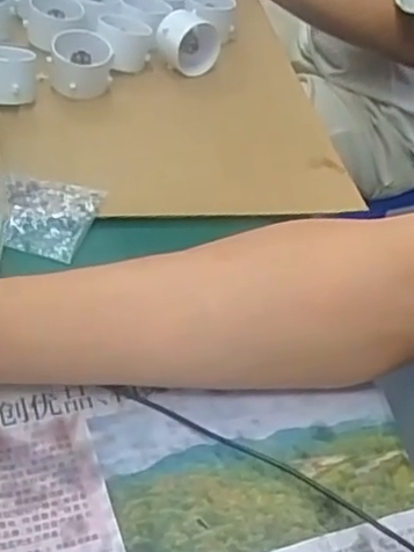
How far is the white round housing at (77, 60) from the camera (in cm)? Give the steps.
Edges: (80, 29), (80, 100)
Actual span ≈ 6.1 cm
Apparent span = 100 - 29 = 71 px
Focal length ≈ 720 px
Depth = focal length * actual span / apparent span = 720 * 6.1 / 71 = 61.9 cm
